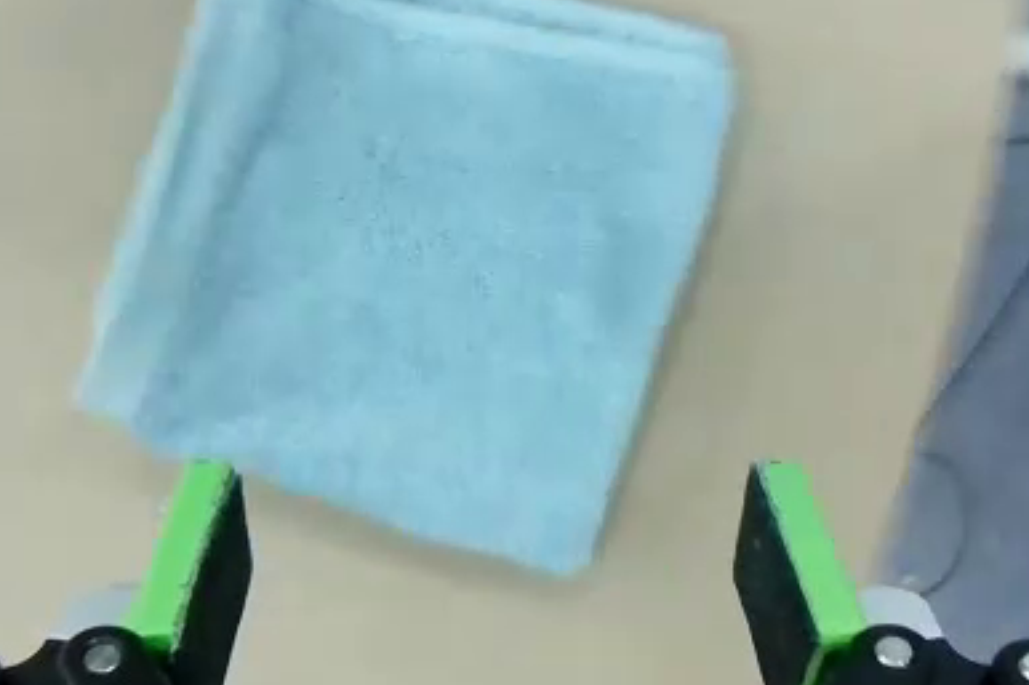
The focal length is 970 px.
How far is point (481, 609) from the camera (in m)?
0.304
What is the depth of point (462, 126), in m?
0.292
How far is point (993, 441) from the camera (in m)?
1.121
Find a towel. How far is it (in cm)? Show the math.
Pixel: (411, 241)
Endpoints: (153, 148), (666, 319)
Apparent size = √((666 - 153)² + (319 - 148)²) = 541 px
True size ≈ 16.2 cm
Distance = focal length × true size / apparent size = 970 × 16.2 / 541 = 29.0 cm
